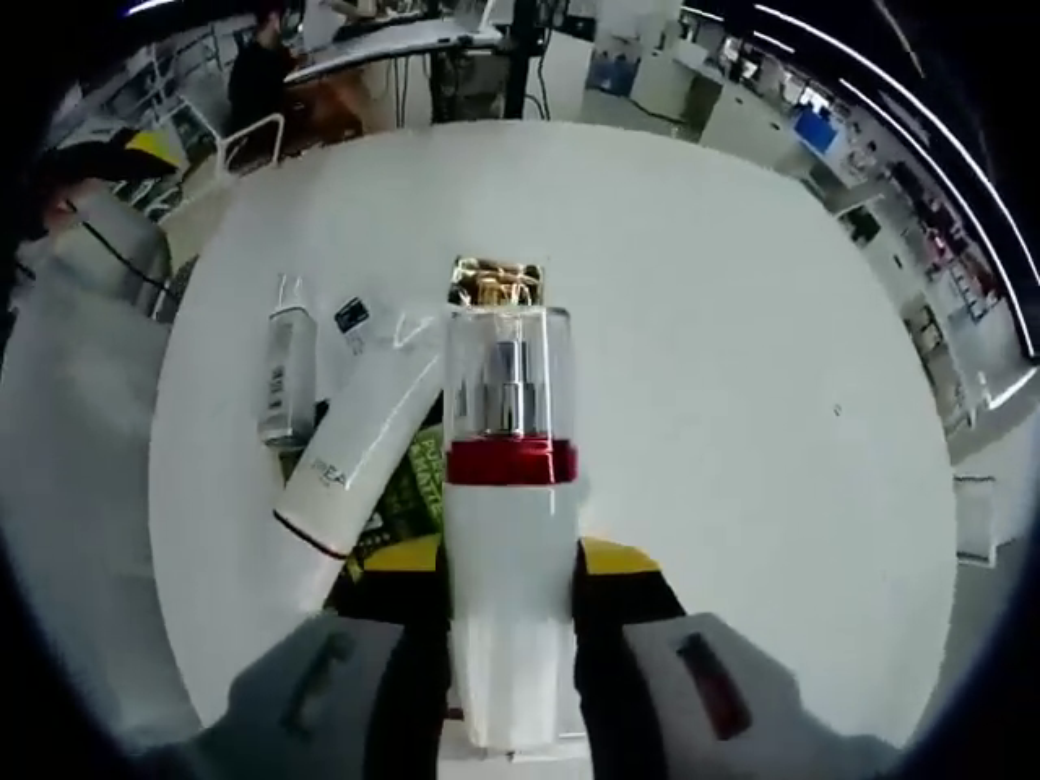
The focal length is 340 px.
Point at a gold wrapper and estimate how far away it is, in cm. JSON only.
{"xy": [481, 283], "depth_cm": 23.2}
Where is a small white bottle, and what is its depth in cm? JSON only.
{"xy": [286, 423], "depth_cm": 15.0}
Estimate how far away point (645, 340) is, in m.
0.229
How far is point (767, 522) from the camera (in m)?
0.180
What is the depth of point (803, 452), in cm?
20.6
